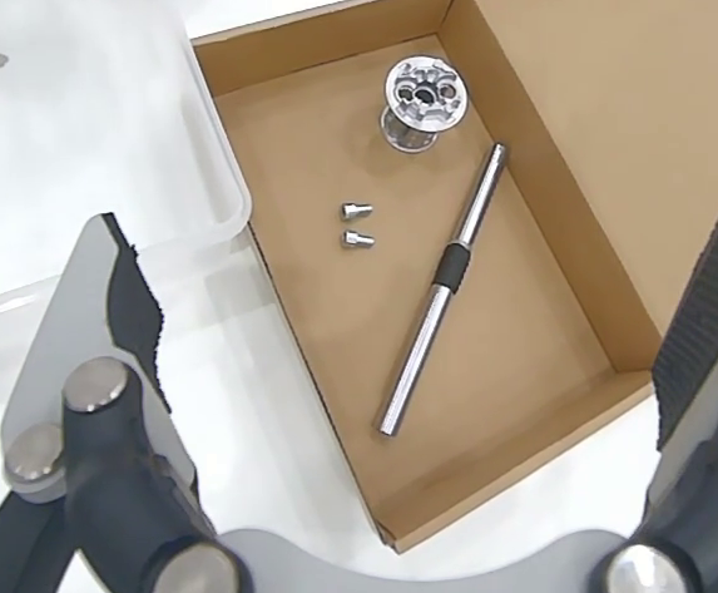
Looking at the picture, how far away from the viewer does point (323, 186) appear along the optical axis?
1.392ft

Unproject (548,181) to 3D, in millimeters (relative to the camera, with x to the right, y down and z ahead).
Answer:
(132, -75, 420)

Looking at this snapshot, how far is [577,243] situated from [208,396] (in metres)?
0.258

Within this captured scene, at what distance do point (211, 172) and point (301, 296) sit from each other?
0.098m

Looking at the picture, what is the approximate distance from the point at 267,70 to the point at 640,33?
276mm

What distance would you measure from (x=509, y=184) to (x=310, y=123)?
15.6 cm

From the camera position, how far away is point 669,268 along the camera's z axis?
384 mm

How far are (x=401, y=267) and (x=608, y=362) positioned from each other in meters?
0.165

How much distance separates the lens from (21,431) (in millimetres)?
89

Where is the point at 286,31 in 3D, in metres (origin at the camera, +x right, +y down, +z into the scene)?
(-0.055, -0.173, 0.393)

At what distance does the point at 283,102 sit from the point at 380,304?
0.158 meters

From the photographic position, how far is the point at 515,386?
42.4 centimetres

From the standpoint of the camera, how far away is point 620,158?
39.1 cm

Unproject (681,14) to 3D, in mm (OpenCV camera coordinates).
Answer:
(233, -198, 385)

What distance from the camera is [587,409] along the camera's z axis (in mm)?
396

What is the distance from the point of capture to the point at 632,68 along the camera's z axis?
15.39 inches

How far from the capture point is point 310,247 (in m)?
0.416

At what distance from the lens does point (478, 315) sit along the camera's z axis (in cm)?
42.7
